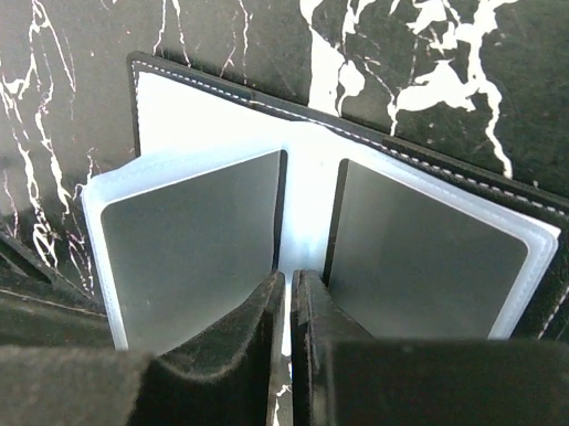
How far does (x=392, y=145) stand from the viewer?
113 millimetres

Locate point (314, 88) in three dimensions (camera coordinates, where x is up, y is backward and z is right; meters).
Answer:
(0.035, -0.125, 0.009)

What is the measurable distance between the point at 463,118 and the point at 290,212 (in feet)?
0.19

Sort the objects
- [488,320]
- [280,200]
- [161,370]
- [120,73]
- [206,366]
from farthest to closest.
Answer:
[120,73] → [280,200] → [488,320] → [206,366] → [161,370]

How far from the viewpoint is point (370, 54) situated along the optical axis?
0.364 feet

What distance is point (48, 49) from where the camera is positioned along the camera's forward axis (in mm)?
204

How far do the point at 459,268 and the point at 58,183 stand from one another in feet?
0.74

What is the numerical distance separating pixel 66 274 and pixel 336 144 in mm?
246

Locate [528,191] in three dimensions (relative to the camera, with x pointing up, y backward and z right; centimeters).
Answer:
(0.5, -9.6, 5.6)

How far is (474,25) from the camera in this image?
0.09m

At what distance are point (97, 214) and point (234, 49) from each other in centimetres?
7.2

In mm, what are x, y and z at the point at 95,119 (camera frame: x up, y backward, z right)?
(42, -202, -85)

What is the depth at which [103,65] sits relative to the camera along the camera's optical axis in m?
0.18

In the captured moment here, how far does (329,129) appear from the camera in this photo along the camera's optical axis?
0.12m

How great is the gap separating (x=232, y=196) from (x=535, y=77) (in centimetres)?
7.8

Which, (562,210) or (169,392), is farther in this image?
(562,210)

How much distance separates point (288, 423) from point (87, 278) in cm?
15.7

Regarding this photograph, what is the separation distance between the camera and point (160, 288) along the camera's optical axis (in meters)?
0.11

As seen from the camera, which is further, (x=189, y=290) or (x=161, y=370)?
(x=189, y=290)

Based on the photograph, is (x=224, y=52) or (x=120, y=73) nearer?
(x=224, y=52)

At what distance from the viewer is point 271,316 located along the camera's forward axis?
0.11 meters

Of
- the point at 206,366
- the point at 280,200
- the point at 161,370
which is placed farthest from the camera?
the point at 280,200

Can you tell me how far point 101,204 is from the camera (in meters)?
0.09
